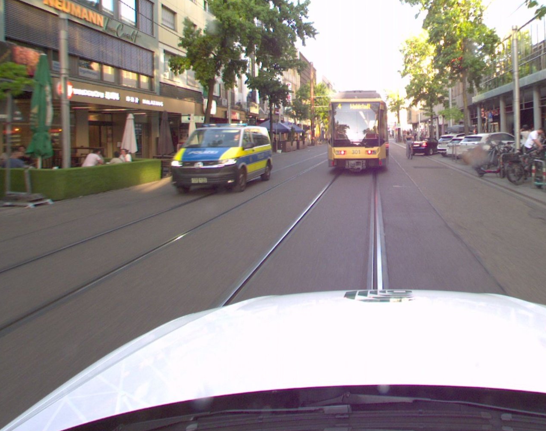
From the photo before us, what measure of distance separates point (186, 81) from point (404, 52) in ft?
64.7

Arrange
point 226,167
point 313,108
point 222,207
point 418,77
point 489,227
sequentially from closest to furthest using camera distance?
point 489,227
point 222,207
point 226,167
point 418,77
point 313,108

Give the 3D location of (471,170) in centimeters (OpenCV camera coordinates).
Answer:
(861, -178, 1675)

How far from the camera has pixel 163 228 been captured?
8173 millimetres

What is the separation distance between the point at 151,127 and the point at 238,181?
692 inches

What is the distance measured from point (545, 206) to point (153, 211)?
28.3 feet

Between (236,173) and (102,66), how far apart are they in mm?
14349

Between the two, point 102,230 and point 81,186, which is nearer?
point 102,230

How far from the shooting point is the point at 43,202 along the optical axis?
12366 millimetres

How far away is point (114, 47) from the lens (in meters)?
23.6

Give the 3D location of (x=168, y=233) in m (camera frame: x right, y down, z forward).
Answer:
(-1.65, 0.22, 7.79)

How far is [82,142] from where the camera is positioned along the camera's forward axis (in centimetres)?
2227

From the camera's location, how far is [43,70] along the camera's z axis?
14.0 metres

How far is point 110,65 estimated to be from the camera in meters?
23.4

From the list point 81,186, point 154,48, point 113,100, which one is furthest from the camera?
point 154,48

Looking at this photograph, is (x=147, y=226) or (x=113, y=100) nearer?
(x=147, y=226)

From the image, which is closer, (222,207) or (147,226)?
(147,226)

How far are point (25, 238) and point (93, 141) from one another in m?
19.1

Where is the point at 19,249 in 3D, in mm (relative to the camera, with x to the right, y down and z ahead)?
(-3550, 381, 7353)

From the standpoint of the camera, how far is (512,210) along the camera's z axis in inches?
308

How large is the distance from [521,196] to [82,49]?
2070 cm

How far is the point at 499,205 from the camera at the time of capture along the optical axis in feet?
27.5

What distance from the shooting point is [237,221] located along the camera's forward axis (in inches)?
325
